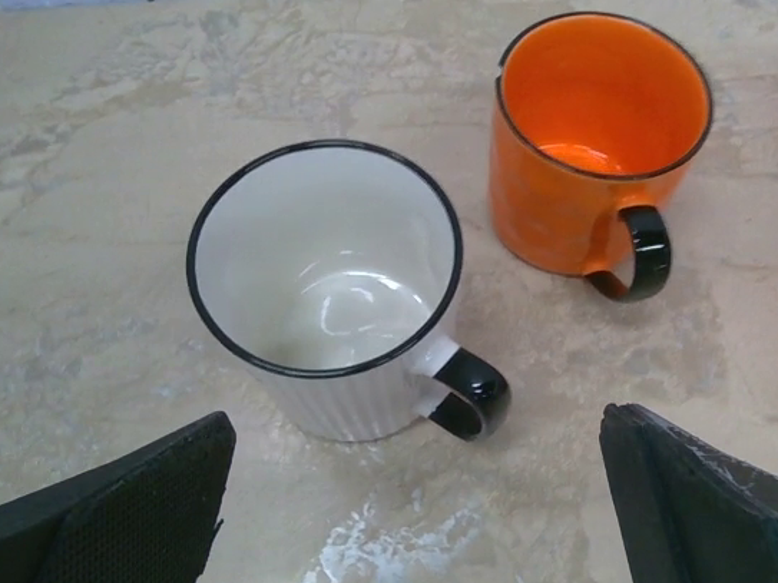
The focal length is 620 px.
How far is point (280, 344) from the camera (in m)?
0.283
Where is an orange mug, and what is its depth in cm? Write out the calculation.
Location: (603, 93)
Edge pixels: (555, 273), (626, 17)
Size in pixels = √((626 − 555)² + (273 − 17)²) = 266 px
Real size ≈ 11.4 cm
Depth = focal length × real size / size in pixels = 620 × 11.4 / 266 = 26.6 cm
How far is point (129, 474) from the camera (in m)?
0.099
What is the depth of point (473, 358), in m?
0.195
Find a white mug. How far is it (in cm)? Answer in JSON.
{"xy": [325, 241], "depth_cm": 26.2}
